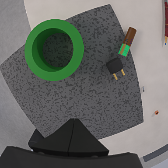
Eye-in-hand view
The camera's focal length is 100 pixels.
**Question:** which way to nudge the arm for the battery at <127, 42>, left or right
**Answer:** right

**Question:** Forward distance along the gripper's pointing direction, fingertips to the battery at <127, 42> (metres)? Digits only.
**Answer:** 0.092

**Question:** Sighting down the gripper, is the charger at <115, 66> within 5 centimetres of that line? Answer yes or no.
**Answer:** No

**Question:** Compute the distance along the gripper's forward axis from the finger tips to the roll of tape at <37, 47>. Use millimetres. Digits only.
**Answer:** 89

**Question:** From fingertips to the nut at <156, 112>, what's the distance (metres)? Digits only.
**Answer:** 0.292

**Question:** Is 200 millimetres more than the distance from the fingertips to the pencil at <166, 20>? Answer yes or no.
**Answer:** No

